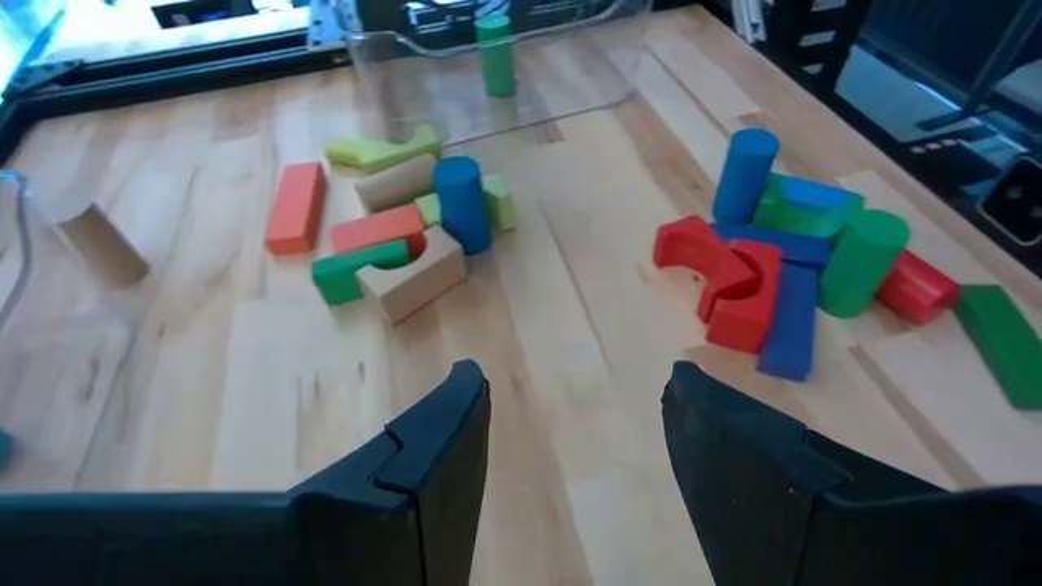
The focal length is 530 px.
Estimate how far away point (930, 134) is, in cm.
177.7
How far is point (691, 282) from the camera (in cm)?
33.7
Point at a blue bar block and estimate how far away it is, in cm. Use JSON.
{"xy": [754, 147], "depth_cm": 32.6}
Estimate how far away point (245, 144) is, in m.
0.476
